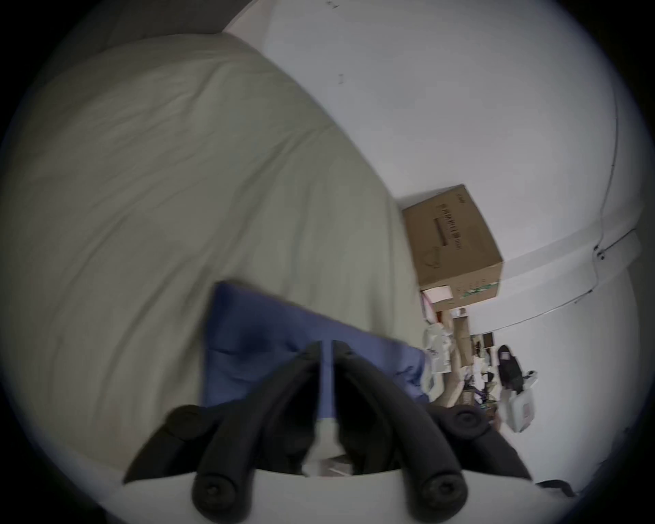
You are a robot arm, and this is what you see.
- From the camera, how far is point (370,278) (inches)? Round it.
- 19 inches
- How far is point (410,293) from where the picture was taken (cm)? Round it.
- 77 centimetres
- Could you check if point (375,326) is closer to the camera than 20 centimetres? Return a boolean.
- False
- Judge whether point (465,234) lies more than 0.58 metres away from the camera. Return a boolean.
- True
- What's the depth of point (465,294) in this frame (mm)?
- 1004 millimetres
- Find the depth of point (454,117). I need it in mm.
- 670 millimetres
